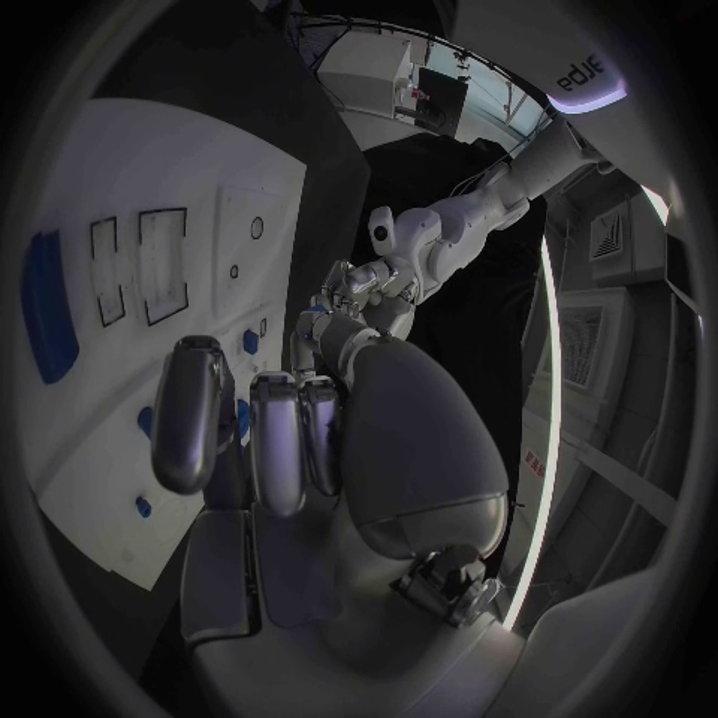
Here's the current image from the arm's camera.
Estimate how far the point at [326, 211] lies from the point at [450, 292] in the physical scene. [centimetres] 69.7
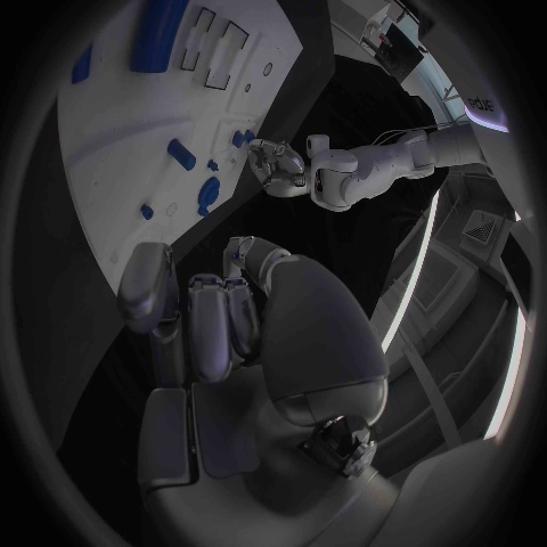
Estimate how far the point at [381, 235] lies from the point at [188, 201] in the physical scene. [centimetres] 114.7
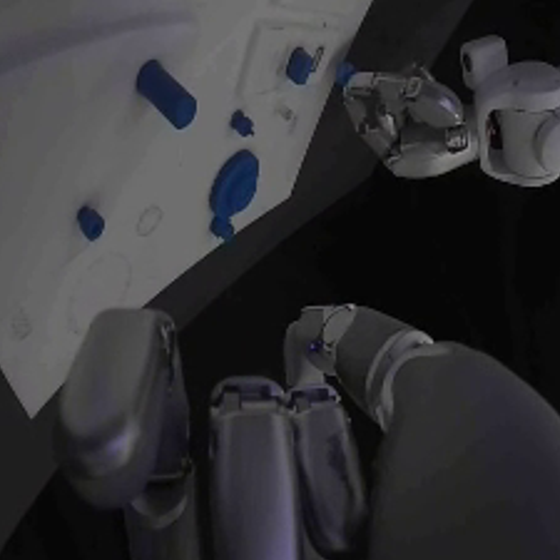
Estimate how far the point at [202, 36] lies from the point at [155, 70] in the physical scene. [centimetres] 5.0
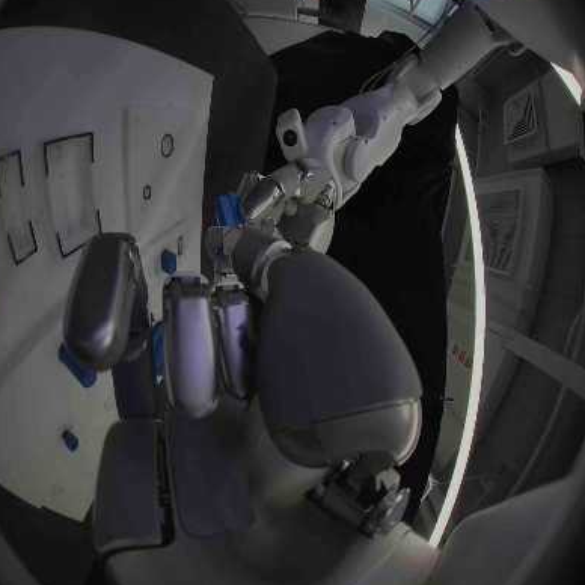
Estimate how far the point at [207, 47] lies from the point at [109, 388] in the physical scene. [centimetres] 38.0
